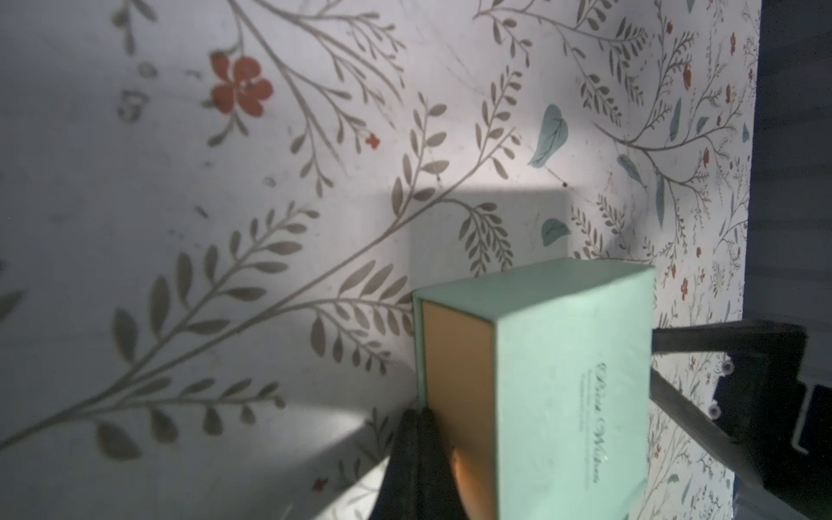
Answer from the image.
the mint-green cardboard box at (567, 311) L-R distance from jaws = right by 43 millimeters
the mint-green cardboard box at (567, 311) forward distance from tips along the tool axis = 5 millimeters
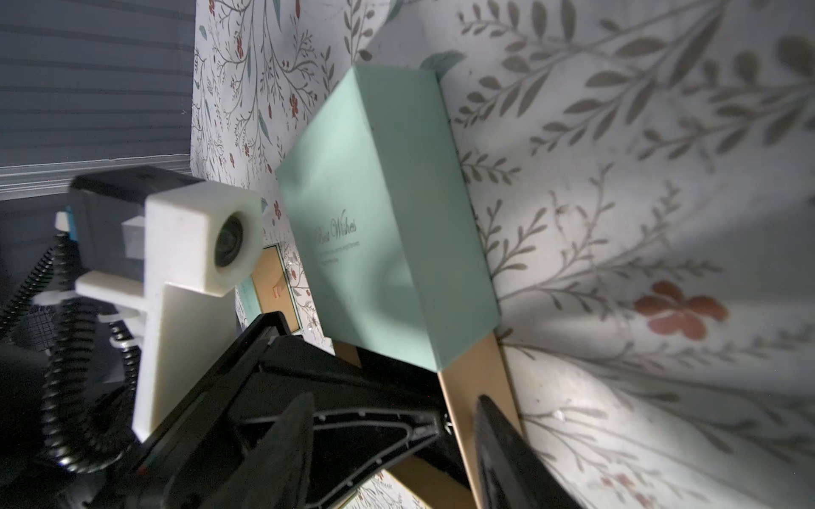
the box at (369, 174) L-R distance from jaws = left by 9 millimeters
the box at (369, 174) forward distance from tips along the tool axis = 26 millimeters
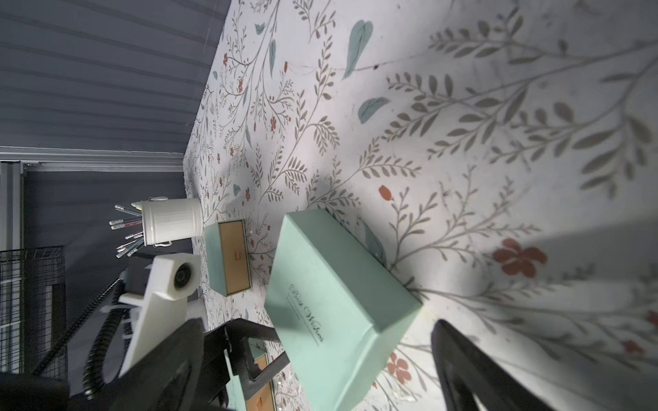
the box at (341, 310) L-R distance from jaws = right by 11 millimeters
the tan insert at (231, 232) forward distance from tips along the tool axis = 202 millimeters
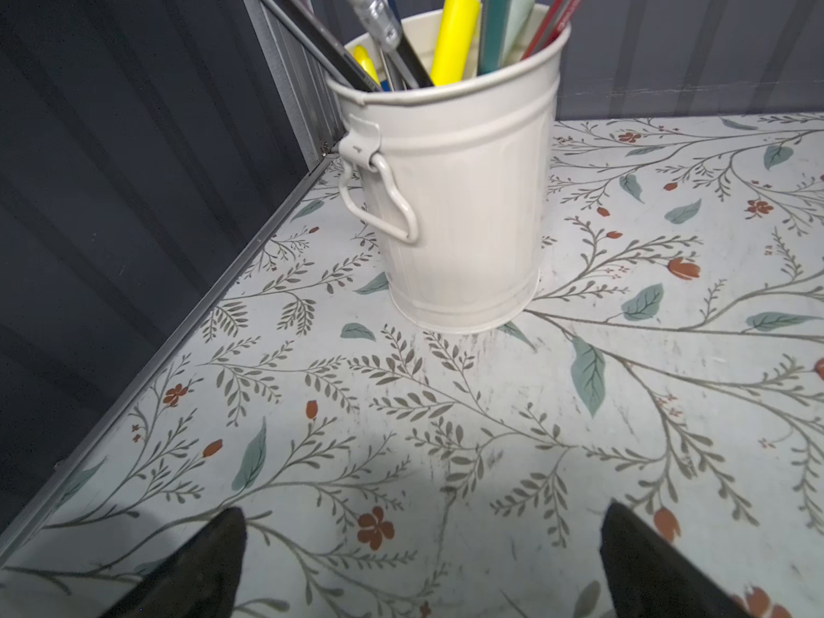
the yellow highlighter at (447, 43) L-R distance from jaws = right by 12 millimeters
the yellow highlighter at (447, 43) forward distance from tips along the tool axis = 128 millimeters
